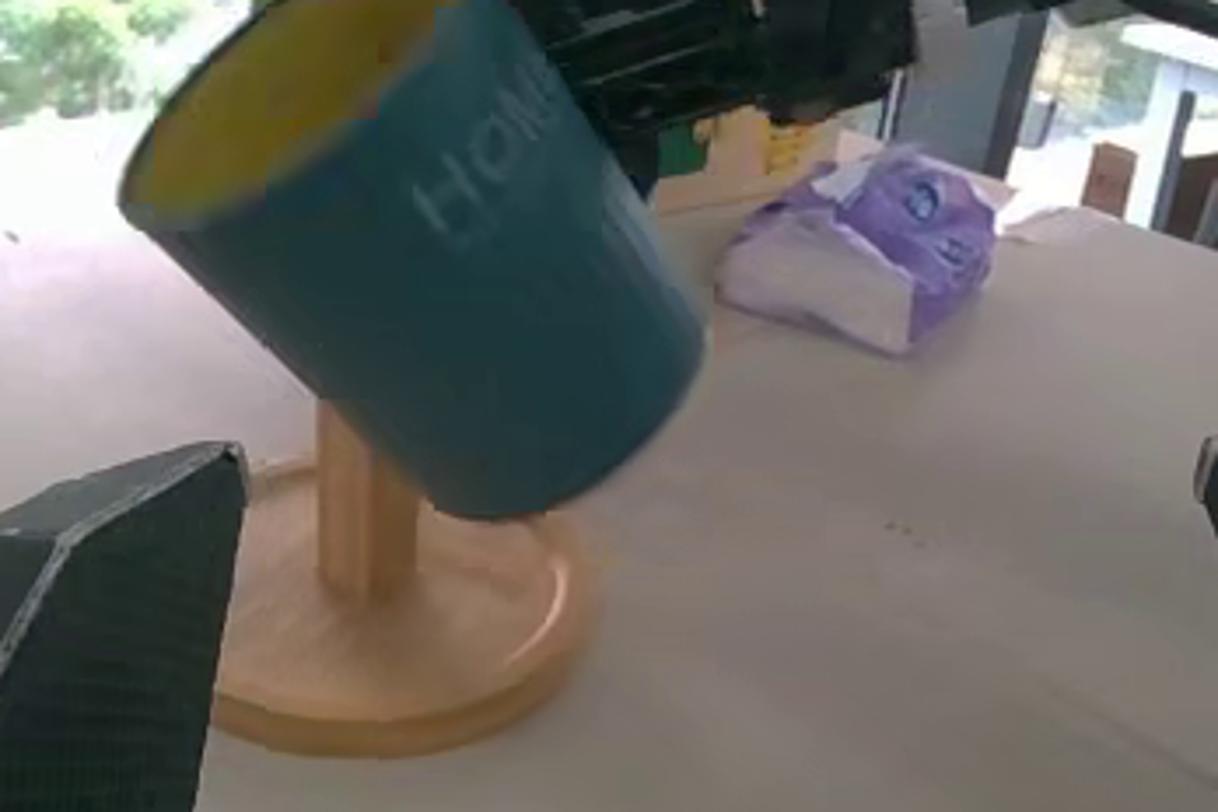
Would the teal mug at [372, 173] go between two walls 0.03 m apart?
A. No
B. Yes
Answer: A
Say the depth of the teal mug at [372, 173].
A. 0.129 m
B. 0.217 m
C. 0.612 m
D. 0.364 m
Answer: B
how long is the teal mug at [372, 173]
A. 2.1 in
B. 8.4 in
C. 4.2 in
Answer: C
